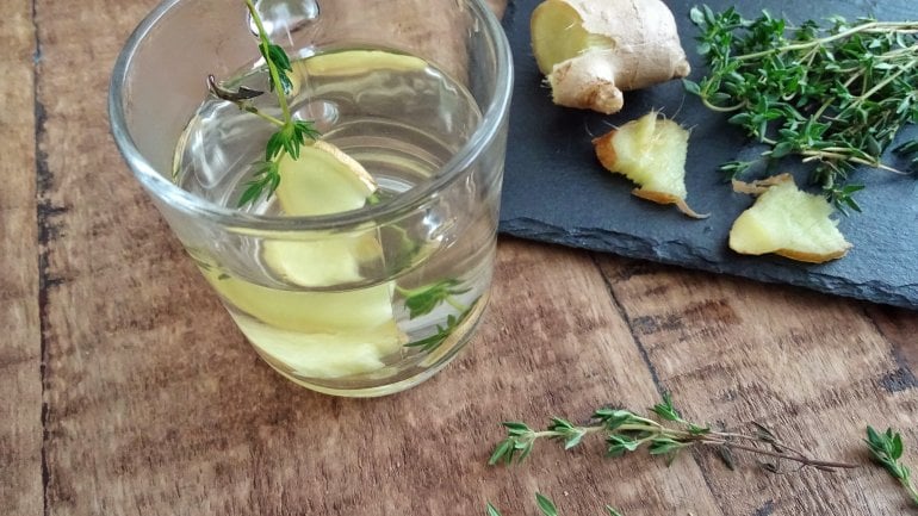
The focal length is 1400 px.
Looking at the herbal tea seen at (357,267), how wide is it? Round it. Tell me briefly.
Looks like 7 centimetres.
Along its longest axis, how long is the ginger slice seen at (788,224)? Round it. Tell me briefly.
That's around 3 centimetres.
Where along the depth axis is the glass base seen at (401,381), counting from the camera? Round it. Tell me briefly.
That's 30 centimetres.
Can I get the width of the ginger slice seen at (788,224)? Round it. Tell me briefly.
I'd say 2 centimetres.
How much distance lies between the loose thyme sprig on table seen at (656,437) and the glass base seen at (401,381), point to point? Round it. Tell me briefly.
Around 6 centimetres.
